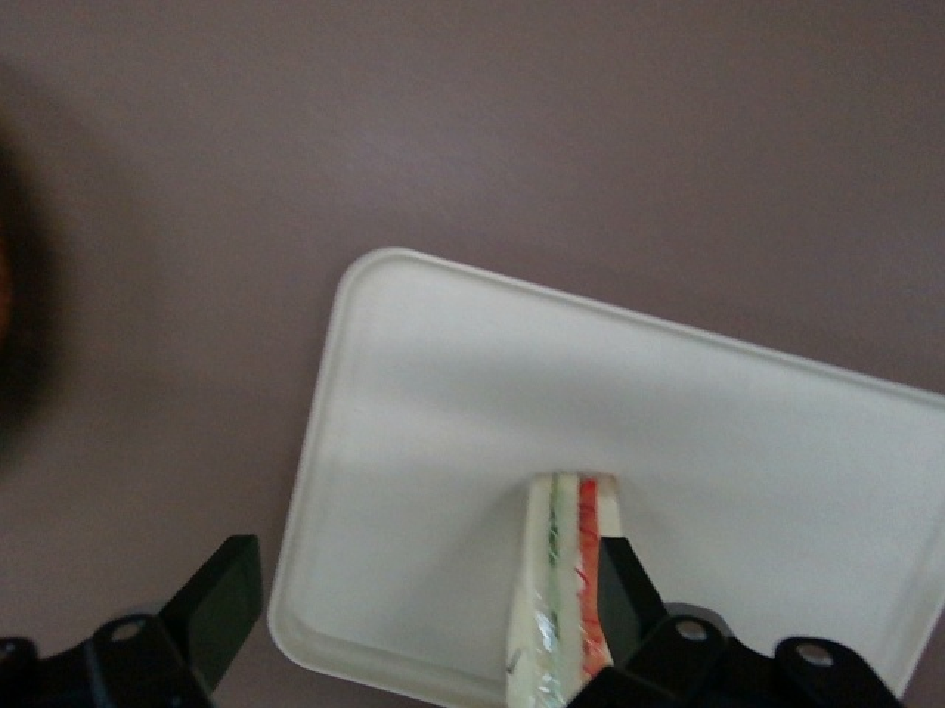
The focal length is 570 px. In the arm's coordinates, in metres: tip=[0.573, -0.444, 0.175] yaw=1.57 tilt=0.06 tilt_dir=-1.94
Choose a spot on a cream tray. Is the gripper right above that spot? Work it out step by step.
Cream tray: pixel (442, 397)
Going straight down, the gripper lands at: (471, 410)
Offset right in the picture ≈ -0.016 m
Offset up in the picture ≈ 0.008 m
Picture right, in the arm's axes = (cos(yaw), sin(yaw)) = (cos(1.57), sin(1.57)) = (0.001, 1.000)
Picture up, in the arm's axes = (-sin(yaw), cos(yaw)) = (-1.000, 0.001)
Move = offset right · picture right + offset up · picture up = -0.016 · (0.001, 1.000) + 0.008 · (-1.000, 0.001) = (-0.008, -0.016) m
Target = tip + move = (0.573, -0.444) + (-0.008, -0.016) = (0.565, -0.460) m
Distance to move = √((-0.008)² + (-0.016)²) = 0.018 m
Lined up (within 0.02 m)? 0.018 < 0.02, so yes
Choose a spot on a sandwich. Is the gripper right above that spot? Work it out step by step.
Sandwich: pixel (566, 578)
Going straight down, the gripper lands at: (471, 410)
Offset right in the picture ≈ 0.050 m
Offset up in the picture ≈ -0.072 m
Picture right, in the arm's axes = (cos(yaw), sin(yaw)) = (cos(1.57), sin(1.57)) = (0.001, 1.000)
Picture up, in the arm's axes = (-sin(yaw), cos(yaw)) = (-1.000, 0.001)
Move = offset right · picture right + offset up · picture up = 0.050 · (0.001, 1.000) + (-0.072) · (-1.000, 0.001) = (0.072, 0.050) m
Target = tip + move = (0.573, -0.444) + (0.072, 0.050) = (0.645, -0.394) m
Distance to move = √(0.072² + 0.050²) = 0.088 m
Lined up (within 0.02 m)? 0.088 ≥ 0.02, so no
